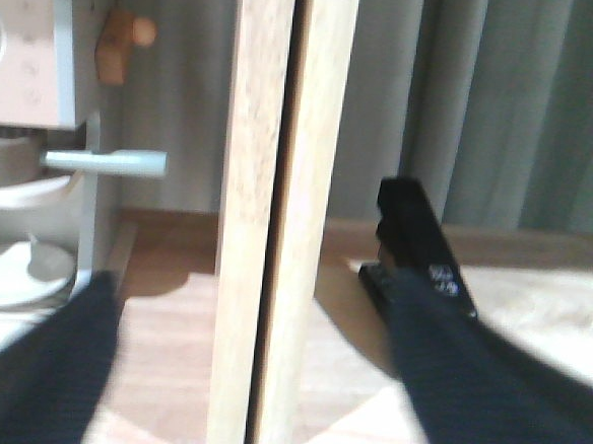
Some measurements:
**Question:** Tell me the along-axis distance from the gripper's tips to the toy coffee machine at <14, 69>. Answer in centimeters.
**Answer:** 16.7 centimeters

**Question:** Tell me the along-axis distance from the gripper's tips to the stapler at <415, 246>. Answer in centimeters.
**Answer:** 20.3 centimeters

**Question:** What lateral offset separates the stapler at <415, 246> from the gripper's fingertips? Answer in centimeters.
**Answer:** 11.5 centimeters to the right

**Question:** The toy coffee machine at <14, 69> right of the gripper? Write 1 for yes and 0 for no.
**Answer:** 0

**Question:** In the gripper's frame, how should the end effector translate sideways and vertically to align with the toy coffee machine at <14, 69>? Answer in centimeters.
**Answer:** 12.2 centimeters to the left, 2.7 centimeters up

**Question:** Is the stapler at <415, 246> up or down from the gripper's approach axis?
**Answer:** down

